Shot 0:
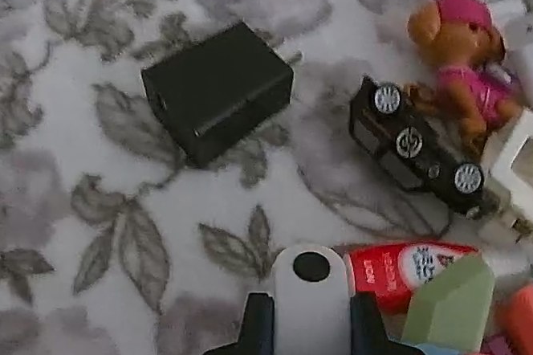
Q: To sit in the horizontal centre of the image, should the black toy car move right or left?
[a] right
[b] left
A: b
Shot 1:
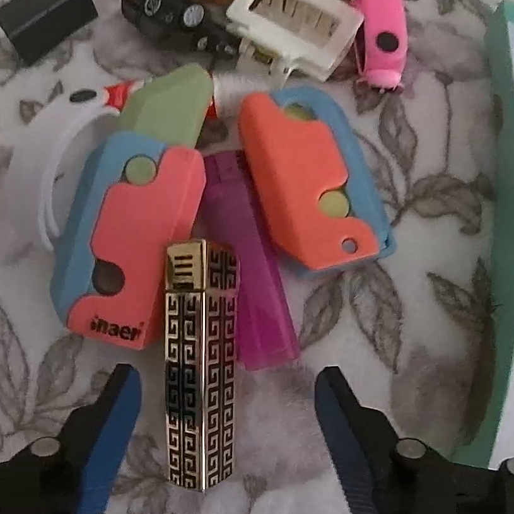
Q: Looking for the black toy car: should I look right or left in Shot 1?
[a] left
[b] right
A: a
